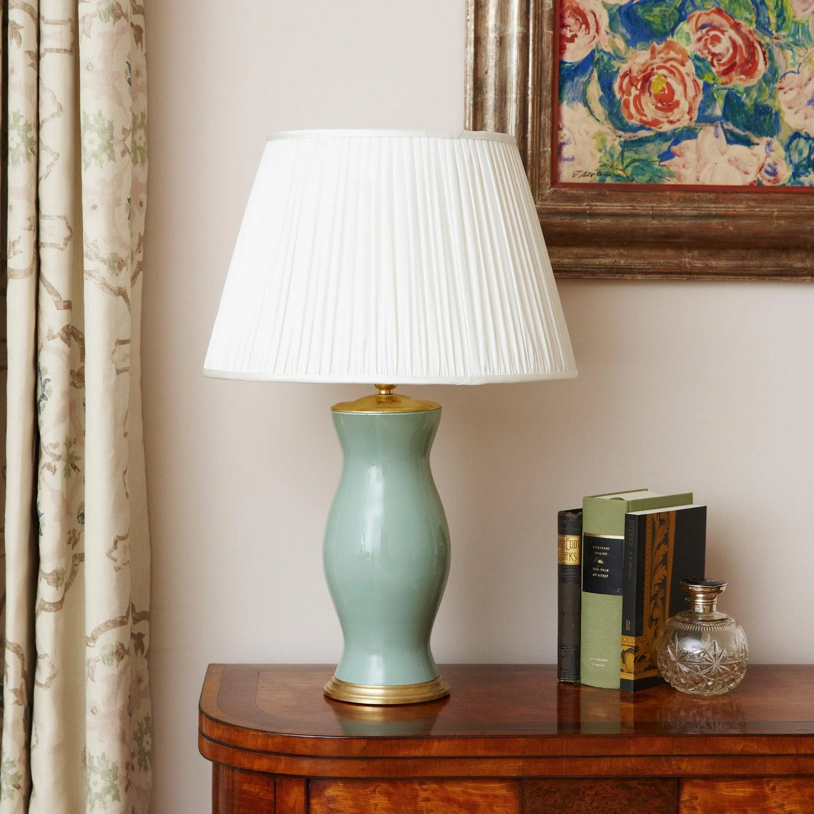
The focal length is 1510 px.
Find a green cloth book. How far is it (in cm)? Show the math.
Position in the image: (609, 577)
Opposite edges: (589, 685), (623, 493)
Apparent size = sqrt((623 - 589)^2 + (685 - 493)^2) = 195 px
Actual size ≈ 22.4 cm
Depth = focal length * actual size / apparent size = 1510 * 22.4 / 195 = 173.5 cm
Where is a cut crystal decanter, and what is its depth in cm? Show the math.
Position in the image: (702, 644)
Opposite edges: (701, 580), (704, 694)
Apparent size = sqrt((704 - 701)^2 + (694 - 580)^2) = 114 px
Actual size ≈ 13.0 cm
Depth = focal length * actual size / apparent size = 1510 * 13.0 / 114 = 172.2 cm
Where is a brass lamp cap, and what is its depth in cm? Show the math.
Position in the image: (385, 403)
Opposite edges: (330, 408), (438, 404)
Apparent size = sqrt((438 - 330)^2 + (408 - 404)^2) = 108 px
Actual size ≈ 11.9 cm
Depth = focal length * actual size / apparent size = 1510 * 11.9 / 108 = 166.4 cm
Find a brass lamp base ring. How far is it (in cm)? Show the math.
Position in the image: (386, 692)
Opposite edges: (325, 692), (448, 692)
Apparent size = 448 - 325 = 123 px
Actual size ≈ 13.7 cm
Depth = focal length * actual size / apparent size = 1510 * 13.7 / 123 = 168.2 cm
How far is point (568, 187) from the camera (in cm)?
192.1
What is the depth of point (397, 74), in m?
1.915
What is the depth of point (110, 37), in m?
1.778
